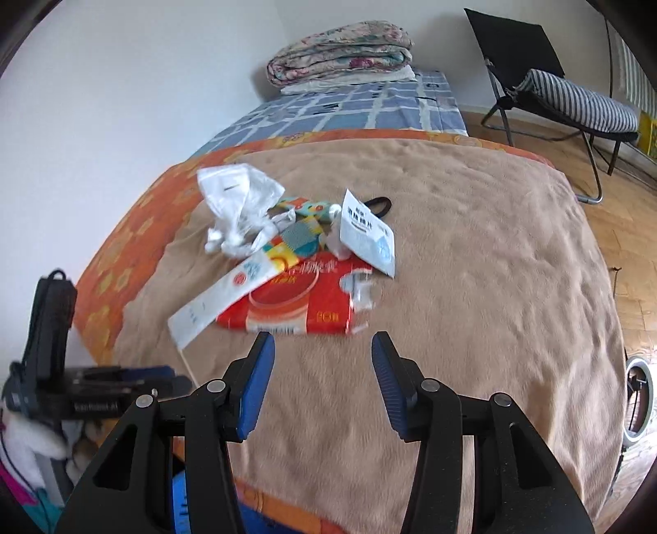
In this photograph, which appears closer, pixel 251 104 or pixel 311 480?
pixel 311 480

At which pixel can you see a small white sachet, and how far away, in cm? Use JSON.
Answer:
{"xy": [367, 238], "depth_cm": 22.5}

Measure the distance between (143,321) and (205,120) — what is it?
1000 millimetres

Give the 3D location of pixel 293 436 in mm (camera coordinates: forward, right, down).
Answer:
(170, -24, 131)

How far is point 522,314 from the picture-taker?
17.8 cm

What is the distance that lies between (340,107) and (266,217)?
0.680m

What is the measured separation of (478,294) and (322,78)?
1267 millimetres

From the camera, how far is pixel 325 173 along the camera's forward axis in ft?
1.227

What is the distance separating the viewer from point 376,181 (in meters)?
0.334

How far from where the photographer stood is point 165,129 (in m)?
0.726

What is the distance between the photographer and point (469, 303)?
200 millimetres

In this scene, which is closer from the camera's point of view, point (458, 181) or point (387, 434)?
point (387, 434)

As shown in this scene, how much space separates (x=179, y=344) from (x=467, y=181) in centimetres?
41.2

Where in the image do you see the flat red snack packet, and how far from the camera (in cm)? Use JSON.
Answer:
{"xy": [295, 304], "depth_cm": 22.1}

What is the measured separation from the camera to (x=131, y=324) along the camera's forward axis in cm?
28.8

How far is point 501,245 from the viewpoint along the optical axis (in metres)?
0.224

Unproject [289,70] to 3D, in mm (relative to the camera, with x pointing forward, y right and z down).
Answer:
(967, -171, -1028)

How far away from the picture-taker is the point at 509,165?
0.300 m

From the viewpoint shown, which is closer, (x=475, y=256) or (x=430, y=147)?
(x=475, y=256)
